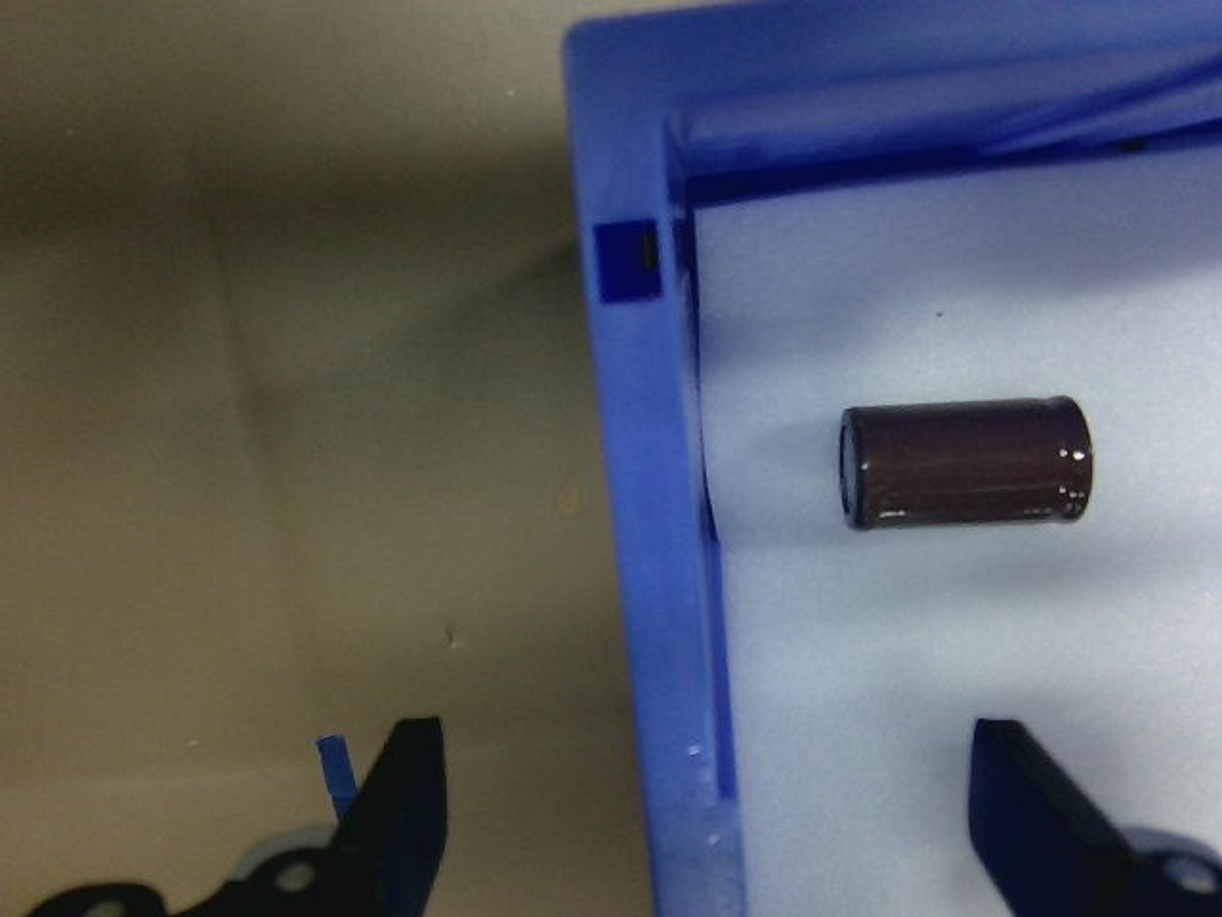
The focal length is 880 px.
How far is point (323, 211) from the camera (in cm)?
24.8
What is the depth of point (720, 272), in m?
0.216
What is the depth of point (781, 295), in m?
0.216
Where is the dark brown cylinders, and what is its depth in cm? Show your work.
Position in the image: (965, 463)
Endpoints: (963, 402), (968, 525)
Apparent size = √((968 − 963)² + (525 − 402)²) = 123 px
Actual size ≈ 2.8 cm
Depth = focal length × actual size / apparent size = 880 × 2.8 / 123 = 20.0 cm
